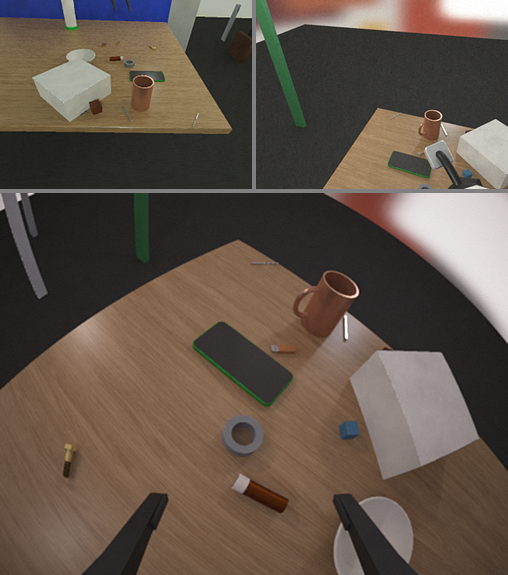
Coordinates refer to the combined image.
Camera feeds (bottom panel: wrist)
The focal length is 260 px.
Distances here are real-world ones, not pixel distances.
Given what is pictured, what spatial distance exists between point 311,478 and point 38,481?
372 millimetres

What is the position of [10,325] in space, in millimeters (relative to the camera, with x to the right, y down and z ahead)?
(-1678, -402, 1240)

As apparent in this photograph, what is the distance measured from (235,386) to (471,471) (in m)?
0.54

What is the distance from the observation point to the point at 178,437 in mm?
330

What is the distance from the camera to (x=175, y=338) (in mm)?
403

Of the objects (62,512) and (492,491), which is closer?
(62,512)

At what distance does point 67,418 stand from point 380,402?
1.498ft

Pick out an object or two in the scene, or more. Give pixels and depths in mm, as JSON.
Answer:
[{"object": "box", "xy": [411, 409], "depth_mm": 333}, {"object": "battery", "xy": [261, 494], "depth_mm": 298}, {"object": "phone", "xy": [243, 363], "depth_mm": 400}, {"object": "bolt", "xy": [68, 460], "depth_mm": 265}, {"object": "plug", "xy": [283, 349], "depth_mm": 432}, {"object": "cube", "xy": [348, 430], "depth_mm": 369}]

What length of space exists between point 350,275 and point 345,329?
219.9cm

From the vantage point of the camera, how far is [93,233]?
1858 mm

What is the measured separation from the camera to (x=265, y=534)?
0.960 ft

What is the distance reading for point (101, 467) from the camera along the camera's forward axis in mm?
284

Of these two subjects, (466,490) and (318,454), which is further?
(466,490)

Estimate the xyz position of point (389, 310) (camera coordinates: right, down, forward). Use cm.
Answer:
(129.1, -69.6, 221.0)

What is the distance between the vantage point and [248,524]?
29.5cm

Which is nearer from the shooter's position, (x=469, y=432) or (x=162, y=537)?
(x=162, y=537)

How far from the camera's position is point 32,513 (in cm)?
22.4

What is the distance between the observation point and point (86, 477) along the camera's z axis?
272mm
